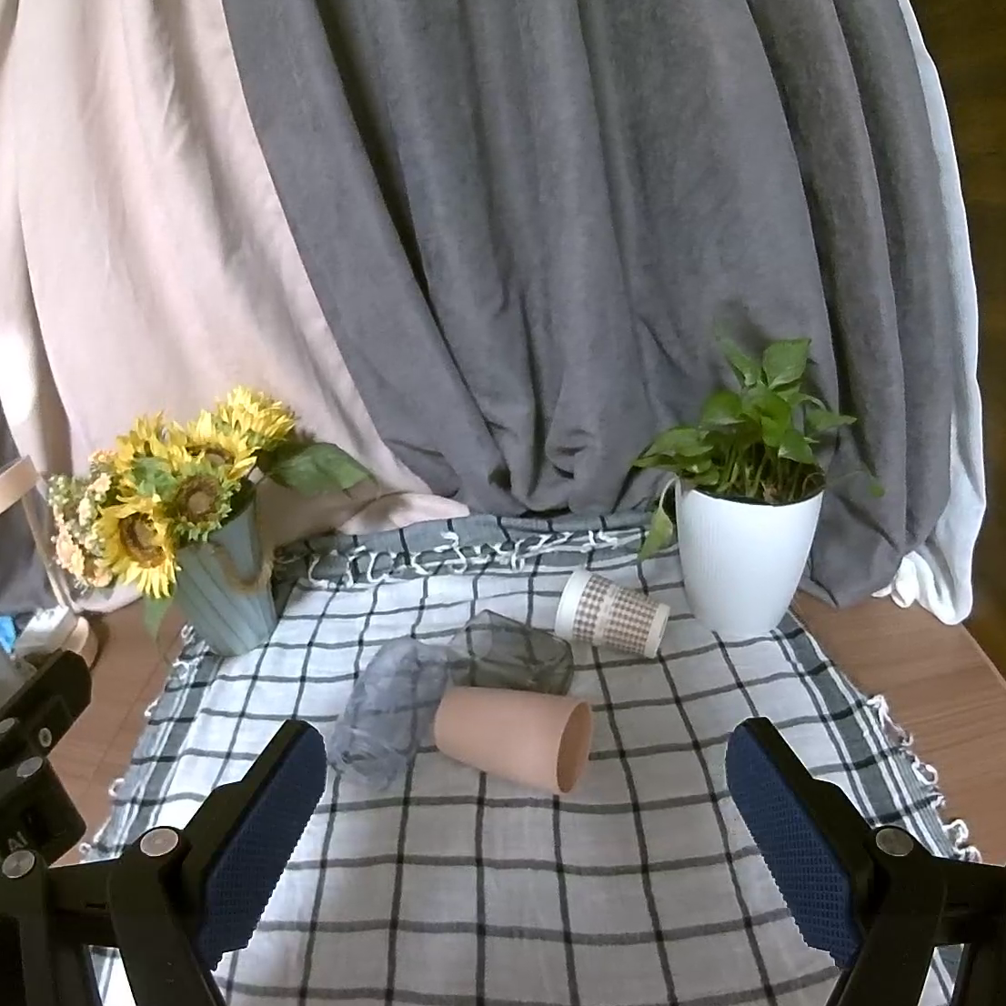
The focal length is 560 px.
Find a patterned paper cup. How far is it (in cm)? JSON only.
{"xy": [605, 614], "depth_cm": 50.0}
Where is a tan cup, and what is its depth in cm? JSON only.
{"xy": [524, 737], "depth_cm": 38.4}
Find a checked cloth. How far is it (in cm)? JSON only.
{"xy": [463, 950], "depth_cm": 30.4}
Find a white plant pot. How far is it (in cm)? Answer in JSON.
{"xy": [741, 552], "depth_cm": 46.1}
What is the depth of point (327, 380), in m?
0.616
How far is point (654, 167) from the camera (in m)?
0.441
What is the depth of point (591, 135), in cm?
38.5
